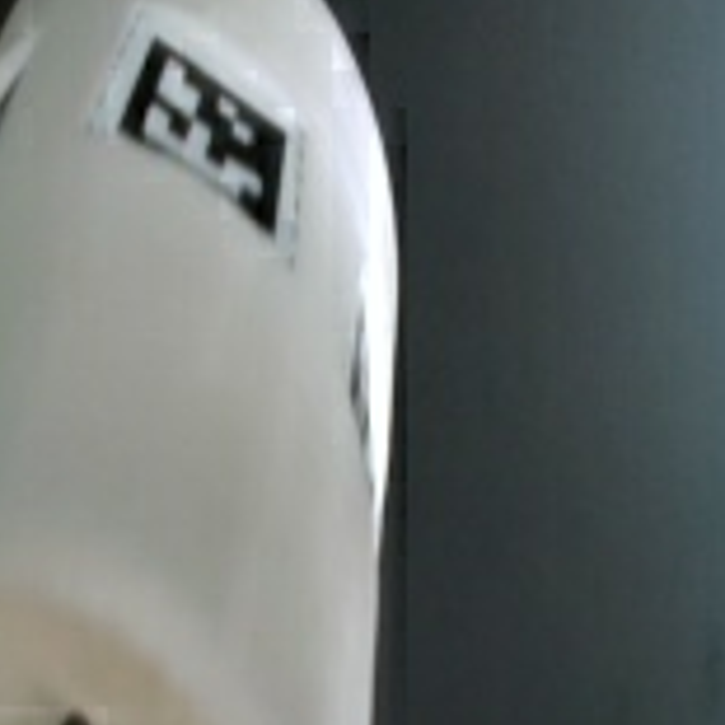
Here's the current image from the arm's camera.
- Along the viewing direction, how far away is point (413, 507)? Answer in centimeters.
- 17.4 centimeters.
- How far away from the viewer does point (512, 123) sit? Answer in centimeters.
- 15.4 centimeters.
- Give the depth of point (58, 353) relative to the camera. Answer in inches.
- 2.7 inches.
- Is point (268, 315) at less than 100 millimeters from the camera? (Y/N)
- Y.
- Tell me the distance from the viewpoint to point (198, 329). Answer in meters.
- 0.078 meters.
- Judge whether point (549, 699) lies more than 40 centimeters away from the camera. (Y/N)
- N.
